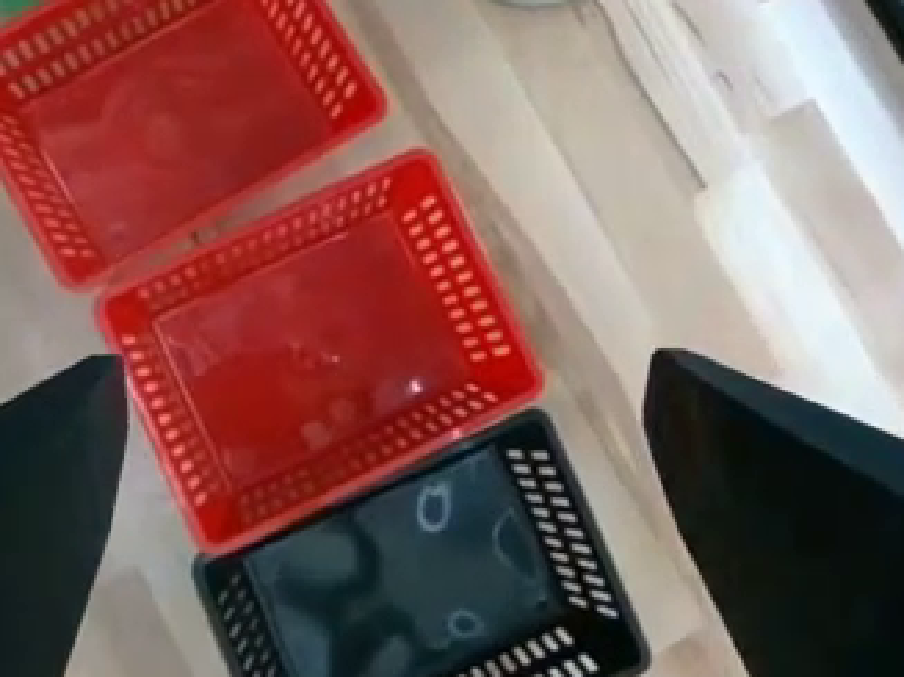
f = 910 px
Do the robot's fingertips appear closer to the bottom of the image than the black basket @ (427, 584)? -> no
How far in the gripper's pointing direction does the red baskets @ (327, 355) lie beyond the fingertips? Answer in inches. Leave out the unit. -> 10.8
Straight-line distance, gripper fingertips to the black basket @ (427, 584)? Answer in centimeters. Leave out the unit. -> 32.2
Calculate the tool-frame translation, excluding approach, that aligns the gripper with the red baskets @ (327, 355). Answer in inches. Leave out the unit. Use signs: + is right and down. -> [-0.3, 5.3]
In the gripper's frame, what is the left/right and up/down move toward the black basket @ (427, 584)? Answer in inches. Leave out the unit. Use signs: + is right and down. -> [1.4, 8.8]
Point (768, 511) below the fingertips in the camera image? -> yes
